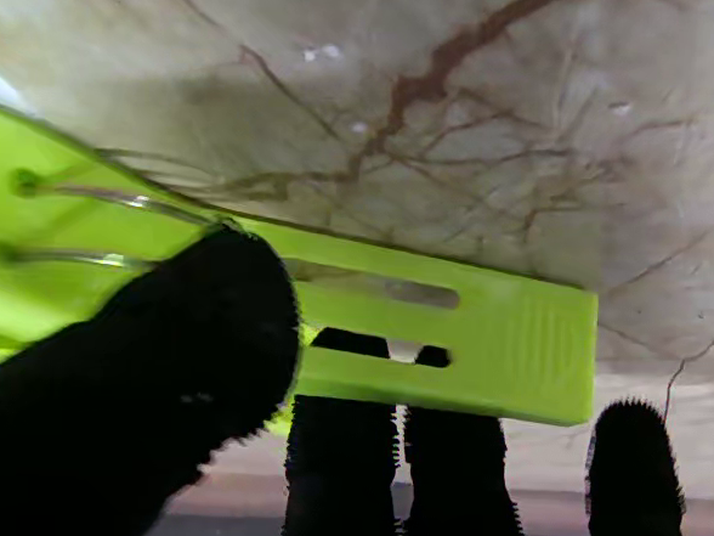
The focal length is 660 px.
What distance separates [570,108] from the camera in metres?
0.09

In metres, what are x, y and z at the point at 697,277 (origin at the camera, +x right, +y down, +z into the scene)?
(0.066, 0.001, 0.120)

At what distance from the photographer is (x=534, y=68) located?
8.1 centimetres

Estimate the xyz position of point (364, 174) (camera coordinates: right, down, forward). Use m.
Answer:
(0.002, -0.014, 0.109)

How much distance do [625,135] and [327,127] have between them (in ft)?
0.14

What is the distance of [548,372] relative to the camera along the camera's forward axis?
0.12 meters

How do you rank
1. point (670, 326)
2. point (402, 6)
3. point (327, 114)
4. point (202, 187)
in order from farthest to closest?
1. point (670, 326)
2. point (202, 187)
3. point (327, 114)
4. point (402, 6)

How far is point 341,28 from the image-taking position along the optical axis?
0.270 feet

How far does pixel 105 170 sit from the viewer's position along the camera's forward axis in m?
0.12

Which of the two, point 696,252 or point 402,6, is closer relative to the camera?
point 402,6

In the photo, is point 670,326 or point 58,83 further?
point 670,326

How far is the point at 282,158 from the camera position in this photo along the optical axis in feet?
0.36

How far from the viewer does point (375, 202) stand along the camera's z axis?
0.382ft

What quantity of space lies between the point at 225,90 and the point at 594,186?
2.12 inches

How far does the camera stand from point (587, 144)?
9.1cm

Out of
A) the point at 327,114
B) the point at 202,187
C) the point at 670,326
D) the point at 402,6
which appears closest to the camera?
the point at 402,6

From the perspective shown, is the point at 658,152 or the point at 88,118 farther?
the point at 88,118

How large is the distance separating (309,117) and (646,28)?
47mm

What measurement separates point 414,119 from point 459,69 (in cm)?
1.2

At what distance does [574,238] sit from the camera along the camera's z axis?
0.376ft

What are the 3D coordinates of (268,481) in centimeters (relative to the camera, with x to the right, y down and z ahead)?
(-6.6, 16.6, 52.3)

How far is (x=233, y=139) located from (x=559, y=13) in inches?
2.11

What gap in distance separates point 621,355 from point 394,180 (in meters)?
0.09
